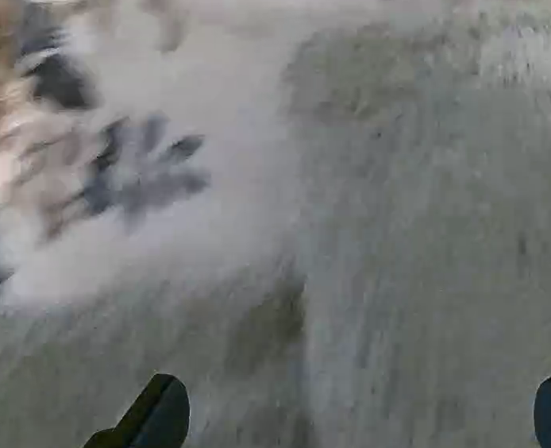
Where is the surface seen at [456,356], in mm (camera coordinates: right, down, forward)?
(40, 30, 101)

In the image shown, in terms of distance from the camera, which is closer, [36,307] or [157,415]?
[157,415]

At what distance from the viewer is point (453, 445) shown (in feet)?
0.320

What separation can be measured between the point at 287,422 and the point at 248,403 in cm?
1.0

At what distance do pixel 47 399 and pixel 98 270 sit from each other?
1.63 inches

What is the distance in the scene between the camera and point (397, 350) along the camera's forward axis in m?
0.104

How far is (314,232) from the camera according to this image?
0.365 ft

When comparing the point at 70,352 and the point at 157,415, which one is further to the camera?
the point at 70,352

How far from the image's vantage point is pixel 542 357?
0.318 ft

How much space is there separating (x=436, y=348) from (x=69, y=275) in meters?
0.098

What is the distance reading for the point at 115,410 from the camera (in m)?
0.118

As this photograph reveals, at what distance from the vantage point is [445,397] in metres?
0.100

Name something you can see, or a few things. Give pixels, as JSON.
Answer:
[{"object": "floral blanket", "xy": [62, 89]}, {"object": "pants", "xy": [483, 264]}]

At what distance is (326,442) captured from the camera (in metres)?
0.105

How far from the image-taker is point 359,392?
0.105 metres

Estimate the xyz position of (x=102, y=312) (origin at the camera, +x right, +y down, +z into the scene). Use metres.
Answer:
(-0.047, 0.023, 0.123)

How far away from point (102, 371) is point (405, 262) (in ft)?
0.273
